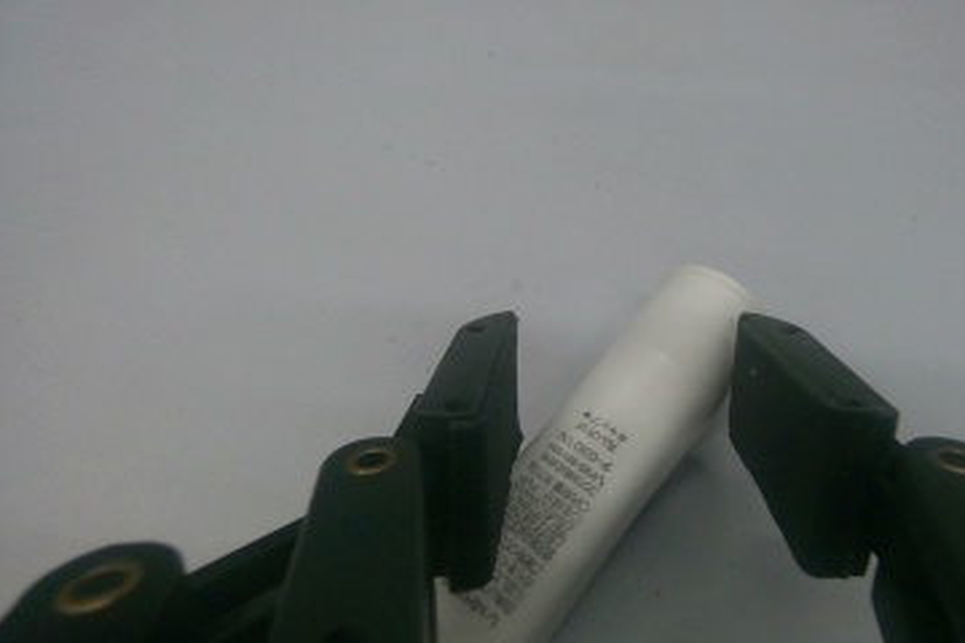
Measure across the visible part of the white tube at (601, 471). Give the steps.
Physical size: about 2.1 cm
Endpoints: (546, 429), (644, 503)
Apparent size = sqrt((644 - 546)^2 + (503 - 429)^2) = 123 px
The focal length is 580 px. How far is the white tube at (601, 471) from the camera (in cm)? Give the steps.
Depth = focal length * physical size / apparent size = 580 * 2.1 / 123 = 9.9 cm
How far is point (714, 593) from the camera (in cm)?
10.3
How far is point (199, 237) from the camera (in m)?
0.155
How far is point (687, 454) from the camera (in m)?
0.118
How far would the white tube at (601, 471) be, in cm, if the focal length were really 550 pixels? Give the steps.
Depth = focal length * physical size / apparent size = 550 * 2.1 / 123 = 9.4 cm
